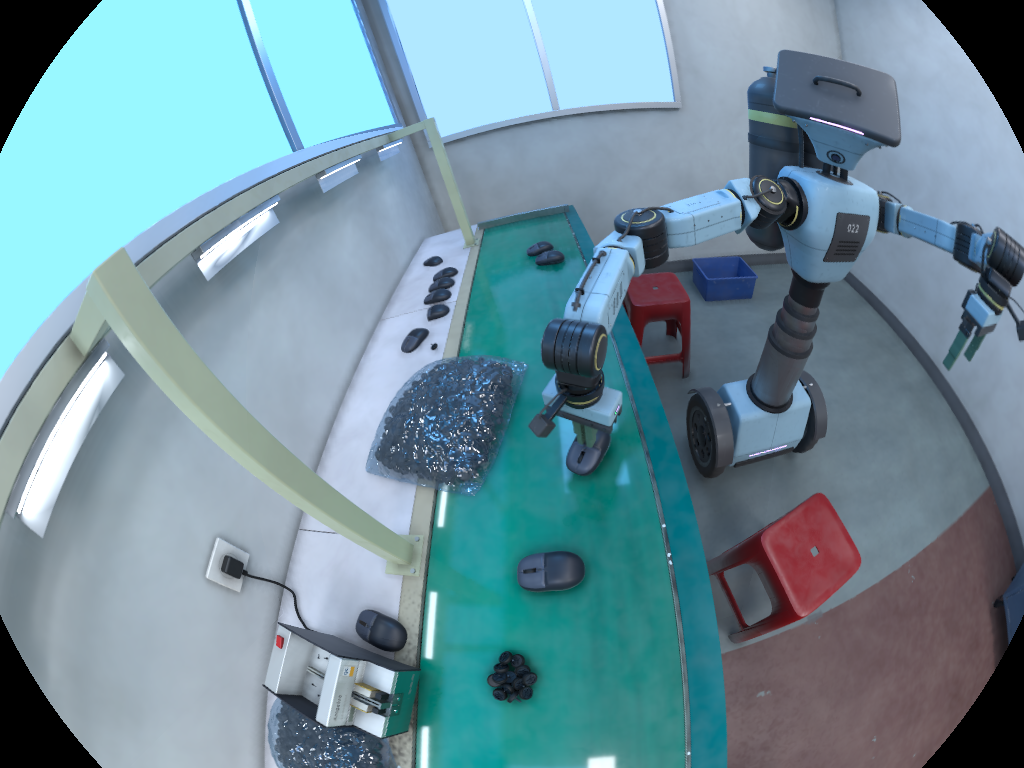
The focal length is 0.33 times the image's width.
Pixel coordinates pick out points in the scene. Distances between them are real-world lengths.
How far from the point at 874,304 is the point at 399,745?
11.039ft

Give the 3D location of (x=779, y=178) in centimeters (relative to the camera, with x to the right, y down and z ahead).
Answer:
(59.9, -46.0, 48.9)

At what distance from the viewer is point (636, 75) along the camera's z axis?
126.4 centimetres

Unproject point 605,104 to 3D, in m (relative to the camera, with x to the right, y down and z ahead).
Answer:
(0.530, -1.585, 1.408)

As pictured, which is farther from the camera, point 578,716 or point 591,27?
point 591,27

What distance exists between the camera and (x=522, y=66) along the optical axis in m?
1.282

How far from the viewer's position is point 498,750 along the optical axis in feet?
0.918

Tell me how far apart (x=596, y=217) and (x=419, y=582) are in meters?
2.182

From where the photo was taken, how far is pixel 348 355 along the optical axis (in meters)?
0.952

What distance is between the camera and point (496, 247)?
4.447ft

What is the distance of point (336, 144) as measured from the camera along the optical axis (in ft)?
2.780

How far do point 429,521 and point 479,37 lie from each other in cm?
221.2

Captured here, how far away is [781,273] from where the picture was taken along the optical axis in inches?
77.47

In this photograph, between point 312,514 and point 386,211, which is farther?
point 386,211

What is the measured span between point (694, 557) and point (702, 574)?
0.032 meters

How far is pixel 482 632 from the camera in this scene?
0.425 meters

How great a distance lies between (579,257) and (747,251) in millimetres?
1914

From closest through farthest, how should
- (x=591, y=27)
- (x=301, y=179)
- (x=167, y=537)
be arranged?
(x=167, y=537) → (x=301, y=179) → (x=591, y=27)

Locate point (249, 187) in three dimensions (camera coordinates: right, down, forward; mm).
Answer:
(-611, -457, 524)

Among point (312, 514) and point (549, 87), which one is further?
point (549, 87)

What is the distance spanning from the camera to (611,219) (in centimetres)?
198.8

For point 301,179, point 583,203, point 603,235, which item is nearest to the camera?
point 301,179

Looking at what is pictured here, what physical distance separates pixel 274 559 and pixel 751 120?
1487 mm
